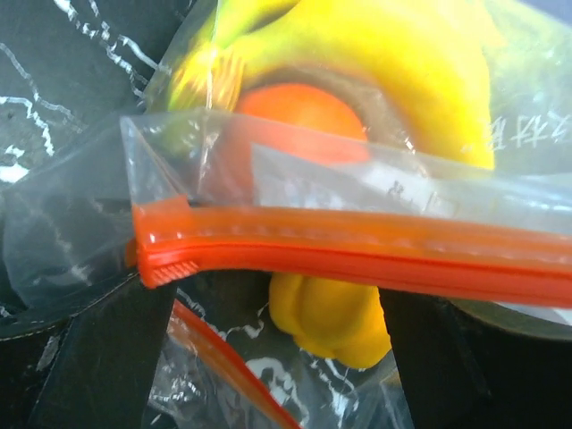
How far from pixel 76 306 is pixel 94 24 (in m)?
0.118

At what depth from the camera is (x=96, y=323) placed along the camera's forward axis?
0.282 ft

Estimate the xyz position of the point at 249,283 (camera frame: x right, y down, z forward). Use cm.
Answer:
(-1.6, 3.6, 18.8)

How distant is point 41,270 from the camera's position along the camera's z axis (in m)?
0.124

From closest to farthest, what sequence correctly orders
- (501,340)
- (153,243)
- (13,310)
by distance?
(501,340), (153,243), (13,310)

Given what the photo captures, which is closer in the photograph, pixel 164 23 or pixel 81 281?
pixel 81 281

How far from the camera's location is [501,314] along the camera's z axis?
0.082 meters

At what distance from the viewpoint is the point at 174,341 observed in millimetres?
156

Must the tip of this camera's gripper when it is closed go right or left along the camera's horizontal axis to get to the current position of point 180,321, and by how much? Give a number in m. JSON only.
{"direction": "left", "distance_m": 0.043}

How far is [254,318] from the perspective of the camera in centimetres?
18.9

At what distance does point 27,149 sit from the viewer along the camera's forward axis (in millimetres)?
123

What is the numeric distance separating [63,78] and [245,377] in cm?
15.9

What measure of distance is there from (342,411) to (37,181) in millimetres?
225

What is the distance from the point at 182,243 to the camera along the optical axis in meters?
0.093

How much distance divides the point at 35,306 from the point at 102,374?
0.175ft

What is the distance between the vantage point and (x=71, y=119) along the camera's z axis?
13.4 centimetres

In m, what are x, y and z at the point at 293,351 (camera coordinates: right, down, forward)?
(0.008, 0.080, 0.208)

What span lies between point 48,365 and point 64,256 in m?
0.072

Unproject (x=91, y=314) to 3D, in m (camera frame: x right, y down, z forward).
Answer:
(-0.045, 0.024, 0.084)

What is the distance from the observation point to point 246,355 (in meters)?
0.184

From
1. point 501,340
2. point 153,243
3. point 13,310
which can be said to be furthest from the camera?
point 13,310

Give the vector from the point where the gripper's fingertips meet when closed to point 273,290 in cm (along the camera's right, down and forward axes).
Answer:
(-0.2, 1.8, 2.7)

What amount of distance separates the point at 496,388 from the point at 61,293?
137 mm

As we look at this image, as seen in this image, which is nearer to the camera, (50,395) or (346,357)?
(50,395)

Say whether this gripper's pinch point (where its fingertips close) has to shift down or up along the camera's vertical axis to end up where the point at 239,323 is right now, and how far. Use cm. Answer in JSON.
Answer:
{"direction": "down", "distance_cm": 3.7}

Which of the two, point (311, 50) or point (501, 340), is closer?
point (501, 340)

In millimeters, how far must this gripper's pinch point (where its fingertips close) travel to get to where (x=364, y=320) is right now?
49
